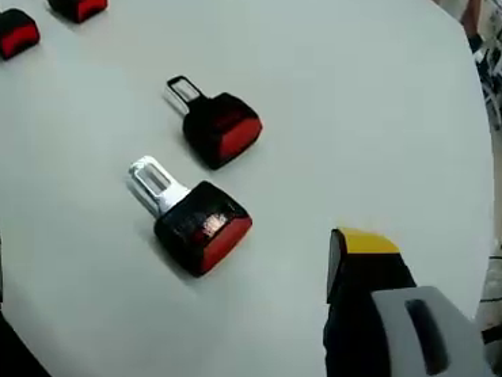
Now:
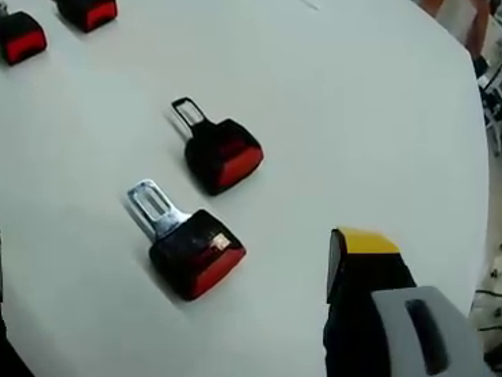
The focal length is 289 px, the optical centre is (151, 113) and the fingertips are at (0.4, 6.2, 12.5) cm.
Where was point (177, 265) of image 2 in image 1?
[183, 239]
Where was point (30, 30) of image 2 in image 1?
[23, 25]
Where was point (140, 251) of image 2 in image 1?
[144, 228]
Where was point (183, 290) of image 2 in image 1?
[191, 266]
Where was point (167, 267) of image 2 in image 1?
[173, 243]
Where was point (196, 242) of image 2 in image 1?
[199, 215]
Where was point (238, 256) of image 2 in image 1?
[244, 226]
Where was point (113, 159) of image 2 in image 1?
[111, 142]
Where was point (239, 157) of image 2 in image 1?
[237, 129]
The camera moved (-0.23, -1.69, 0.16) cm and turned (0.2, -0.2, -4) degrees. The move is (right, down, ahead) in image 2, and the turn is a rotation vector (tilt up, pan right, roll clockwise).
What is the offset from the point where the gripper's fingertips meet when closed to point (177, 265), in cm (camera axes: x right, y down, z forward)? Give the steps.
In image 1: (183, 239)
Lens distortion: too large to triangulate
Estimated depth ≈ 15.8 cm
Right of the camera ≈ 1.6 cm
Down from the camera ≈ 9.2 cm
From the fingertips = (right, down, depth) - fingertips = (1.6, 9.2, 15.8) - (0.4, 6.2, 12.5) = (1.2, 3.0, 3.3) cm
Is that point where the fingertips would close? no
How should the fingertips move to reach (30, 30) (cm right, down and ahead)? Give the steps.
In image 1: (23, 25)
Lens distortion: too large to triangulate
Estimated depth ≈ 28.5 cm
Right of the camera ≈ -13.2 cm
Down from the camera ≈ -9.0 cm
From the fingertips = (right, down, depth) - fingertips = (-13.2, -9.0, 28.5) - (0.4, 6.2, 12.5) = (-13.6, -15.2, 16.0) cm
Is that point where the fingertips would close? no
